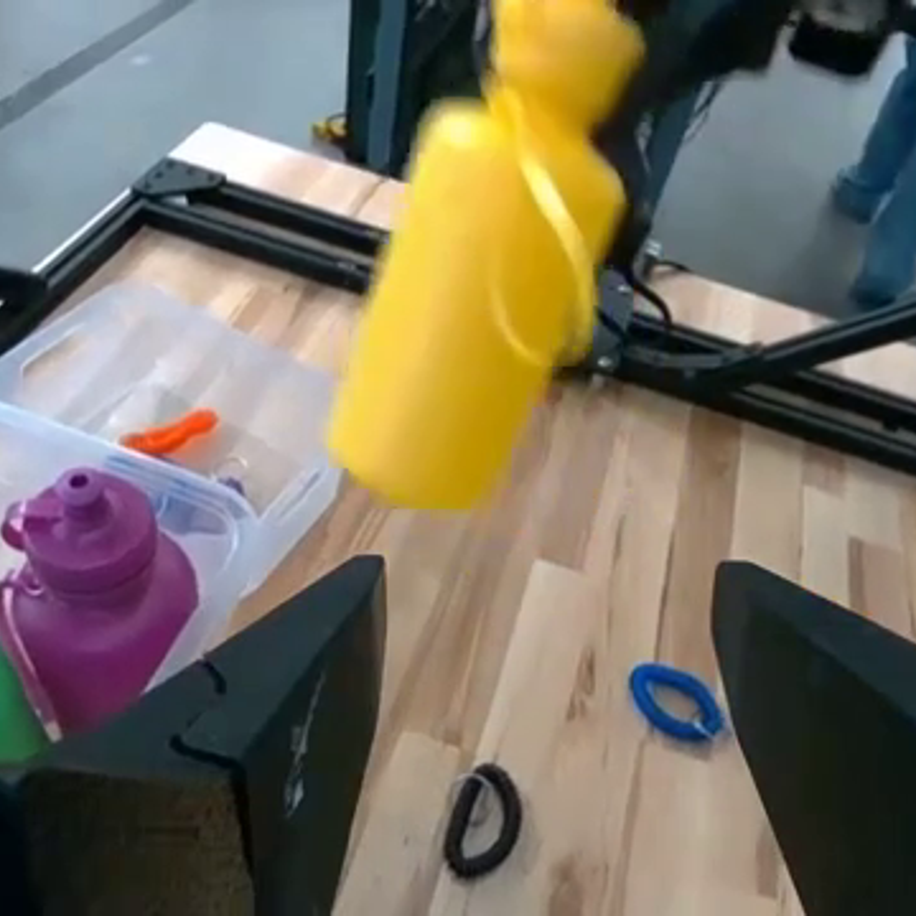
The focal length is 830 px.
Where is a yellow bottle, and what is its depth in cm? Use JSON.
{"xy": [479, 314], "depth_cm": 26.9}
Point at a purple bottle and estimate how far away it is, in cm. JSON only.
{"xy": [95, 606], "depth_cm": 31.9}
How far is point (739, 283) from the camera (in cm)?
224.0
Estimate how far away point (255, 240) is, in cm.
70.7
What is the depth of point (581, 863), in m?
0.434
